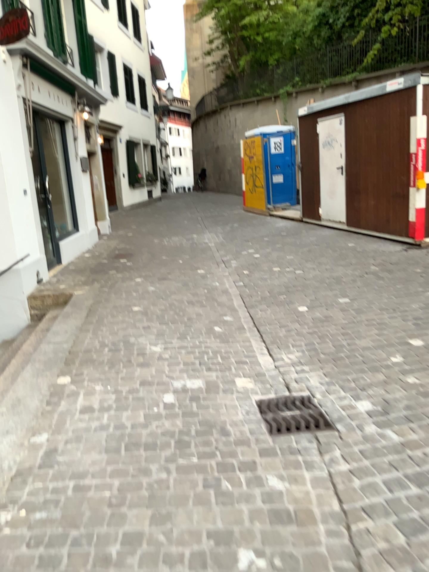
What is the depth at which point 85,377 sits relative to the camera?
3367 millimetres

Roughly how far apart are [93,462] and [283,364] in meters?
1.71

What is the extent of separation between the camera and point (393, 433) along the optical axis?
2.56 metres

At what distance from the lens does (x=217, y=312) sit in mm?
4836

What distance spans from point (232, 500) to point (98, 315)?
10.2 ft

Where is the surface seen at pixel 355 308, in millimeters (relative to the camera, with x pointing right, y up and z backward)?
(1384, -238, -4695)

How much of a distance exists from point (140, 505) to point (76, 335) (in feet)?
8.11

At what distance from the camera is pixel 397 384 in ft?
10.2

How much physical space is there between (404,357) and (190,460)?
1.95 meters

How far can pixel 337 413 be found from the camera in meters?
2.83

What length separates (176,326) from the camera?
4.46 meters

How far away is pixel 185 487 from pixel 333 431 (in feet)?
3.03

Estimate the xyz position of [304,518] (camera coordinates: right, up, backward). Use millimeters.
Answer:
(368, -973, -1974)

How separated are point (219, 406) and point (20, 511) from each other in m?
1.28

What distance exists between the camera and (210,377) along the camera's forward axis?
339cm

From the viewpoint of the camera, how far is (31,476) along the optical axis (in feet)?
7.49

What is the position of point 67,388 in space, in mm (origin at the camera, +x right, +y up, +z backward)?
(-1000, -704, -3199)

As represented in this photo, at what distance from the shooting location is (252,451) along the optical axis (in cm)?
247
